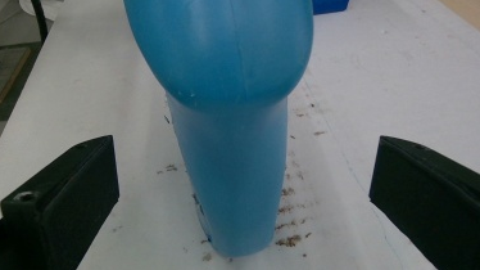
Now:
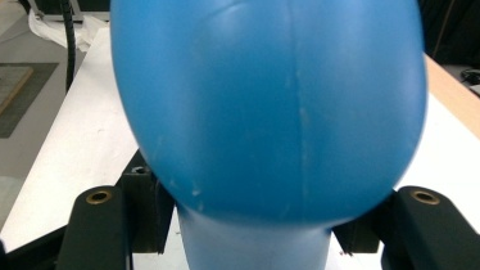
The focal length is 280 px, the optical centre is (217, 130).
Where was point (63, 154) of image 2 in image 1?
[38, 108]
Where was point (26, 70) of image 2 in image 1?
[23, 50]
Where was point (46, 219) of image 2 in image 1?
[23, 171]
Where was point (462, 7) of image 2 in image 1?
out of view
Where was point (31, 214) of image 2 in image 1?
[7, 167]
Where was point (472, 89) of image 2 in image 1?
out of view
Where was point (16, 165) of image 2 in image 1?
hidden
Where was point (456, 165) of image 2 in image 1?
[472, 77]
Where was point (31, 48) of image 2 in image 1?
[26, 28]
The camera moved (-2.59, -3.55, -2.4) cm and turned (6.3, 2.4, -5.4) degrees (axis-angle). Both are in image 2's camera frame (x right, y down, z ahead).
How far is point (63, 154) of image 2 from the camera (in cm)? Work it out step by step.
Match in image 1: (38, 108)
Lens distortion: small
Without the rotation = (38, 108) rotated by (-6.3, -2.4, 5.4) degrees = (24, 121)
Disparity in x = 24 - 63 = -39 px
Pixels from centre = 24 - 217 = -193 px
Depth = (focal length * move right - pixels from centre * move ahead) / disparity = (280 * (-2.59) - (-193) * (-2.4)) / (-39) = (-725.2 - 463.2) / (-39) = -1188.4 / (-39) = 30.5 cm
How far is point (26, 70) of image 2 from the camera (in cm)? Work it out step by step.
Match in image 1: (23, 50)
Lens distortion: small
Without the rotation = (23, 50) rotated by (-6.3, -2.4, 5.4) degrees = (18, 62)
Disparity in x = 18 - 26 = -8 px, too small to triangulate
Depth ≈ 156.4 cm
